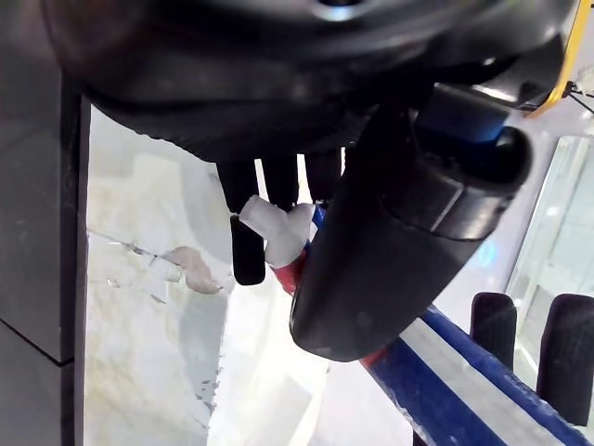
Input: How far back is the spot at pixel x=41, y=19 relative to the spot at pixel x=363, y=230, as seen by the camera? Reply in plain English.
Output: 168 mm.
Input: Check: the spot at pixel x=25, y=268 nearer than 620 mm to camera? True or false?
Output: True.
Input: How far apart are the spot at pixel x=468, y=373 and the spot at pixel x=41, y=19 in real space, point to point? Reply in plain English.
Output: Around 371 mm.
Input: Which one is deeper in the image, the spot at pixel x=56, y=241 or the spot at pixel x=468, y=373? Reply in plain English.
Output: My answer is the spot at pixel x=56, y=241.
